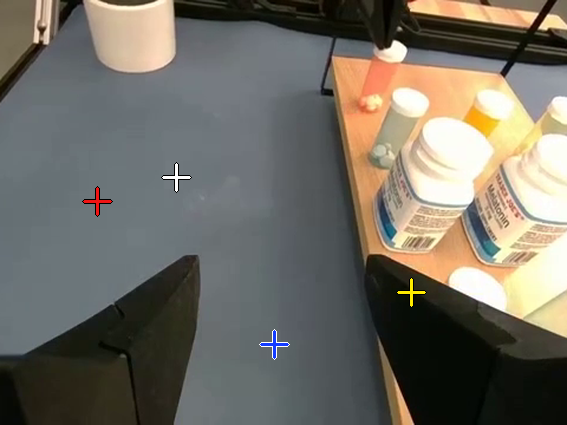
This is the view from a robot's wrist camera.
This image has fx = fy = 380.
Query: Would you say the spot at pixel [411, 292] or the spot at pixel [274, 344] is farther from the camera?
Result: spot at pixel [274, 344]
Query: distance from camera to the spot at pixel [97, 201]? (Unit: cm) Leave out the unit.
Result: 31
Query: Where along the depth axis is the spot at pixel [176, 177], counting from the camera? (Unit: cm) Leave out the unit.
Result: 34
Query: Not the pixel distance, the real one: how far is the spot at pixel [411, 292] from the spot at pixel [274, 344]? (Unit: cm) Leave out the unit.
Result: 19
